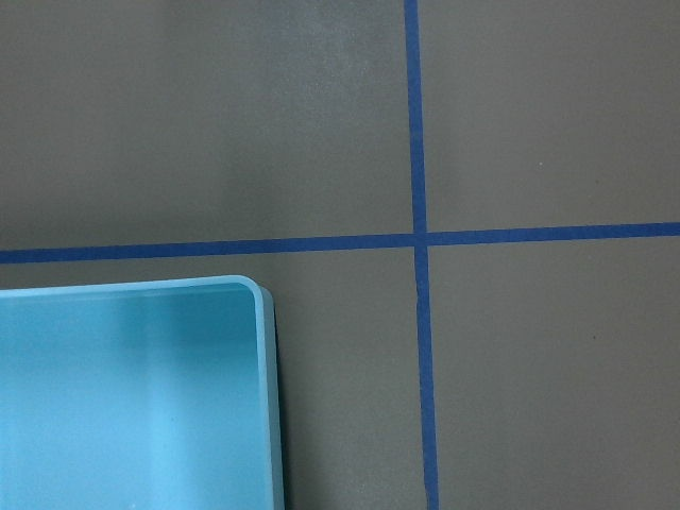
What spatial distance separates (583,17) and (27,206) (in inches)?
17.77

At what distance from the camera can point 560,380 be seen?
0.369 metres

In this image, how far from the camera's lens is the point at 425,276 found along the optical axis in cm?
37.1

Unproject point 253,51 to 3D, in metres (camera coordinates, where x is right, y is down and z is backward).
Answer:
(-0.067, -0.155, -0.377)

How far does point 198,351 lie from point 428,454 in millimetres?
189

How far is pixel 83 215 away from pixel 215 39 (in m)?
0.168

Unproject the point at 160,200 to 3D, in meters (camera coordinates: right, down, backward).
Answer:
(-0.137, -0.040, -0.374)

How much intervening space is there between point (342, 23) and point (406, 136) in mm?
100

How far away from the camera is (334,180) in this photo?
1.225ft

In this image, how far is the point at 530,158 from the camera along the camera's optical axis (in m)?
0.373

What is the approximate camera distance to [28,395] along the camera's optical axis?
14.48 inches

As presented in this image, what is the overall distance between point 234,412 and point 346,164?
20.5 cm

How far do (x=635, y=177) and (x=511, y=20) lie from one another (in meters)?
0.153

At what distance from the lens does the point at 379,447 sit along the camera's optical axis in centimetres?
36.8

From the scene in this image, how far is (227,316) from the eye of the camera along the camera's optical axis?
369 millimetres

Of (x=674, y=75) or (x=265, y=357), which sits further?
(x=674, y=75)

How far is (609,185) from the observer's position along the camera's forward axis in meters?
0.372

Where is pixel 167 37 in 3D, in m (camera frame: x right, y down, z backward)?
(-0.133, -0.166, -0.378)

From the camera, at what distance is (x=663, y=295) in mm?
370

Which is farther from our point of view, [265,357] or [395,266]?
[395,266]

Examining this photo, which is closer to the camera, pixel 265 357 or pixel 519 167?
pixel 265 357
